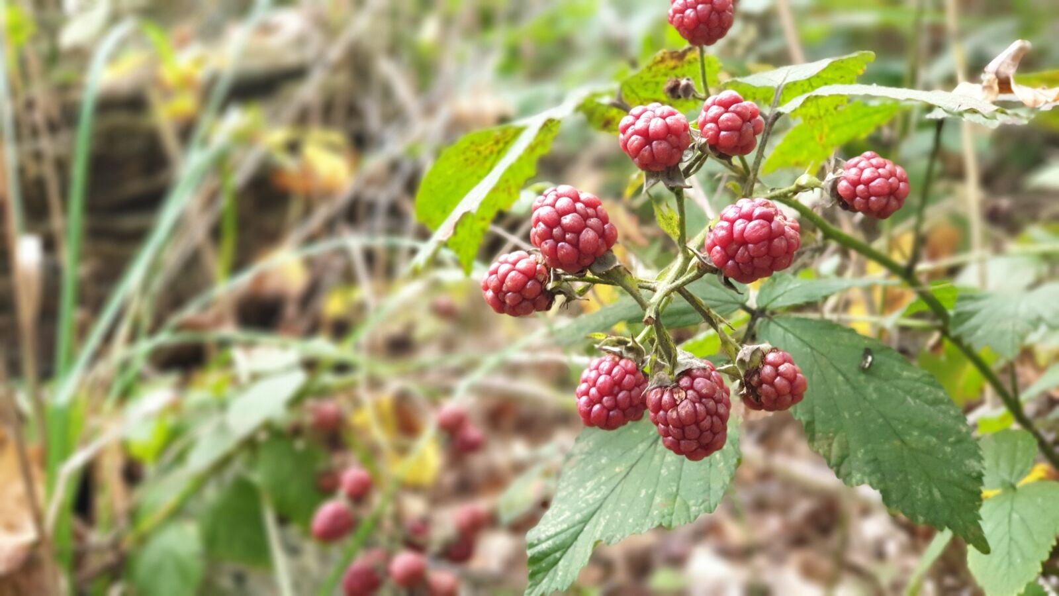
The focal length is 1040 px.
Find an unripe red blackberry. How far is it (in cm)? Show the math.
Pixel: (691, 412)
Edges: (686, 457), (703, 361)
Size in the image = √((703 - 686)² + (457 - 361)²) = 97 px
Physical size ≈ 1.5 cm
Distance = focal length · physical size / size in the image = 1040 · 1.5 / 97 = 16.1 cm
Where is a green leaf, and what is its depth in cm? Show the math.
Pixel: (917, 95)
Edges: (783, 104), (1023, 121)
Size in the image = √((1023 - 783)² + (121 - 104)²) = 241 px
Physical size ≈ 3.8 cm
Distance = focal length · physical size / size in the image = 1040 · 3.8 / 241 = 16.4 cm
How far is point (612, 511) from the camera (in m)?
0.169
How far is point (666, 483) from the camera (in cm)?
17.0
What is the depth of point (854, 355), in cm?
17.7
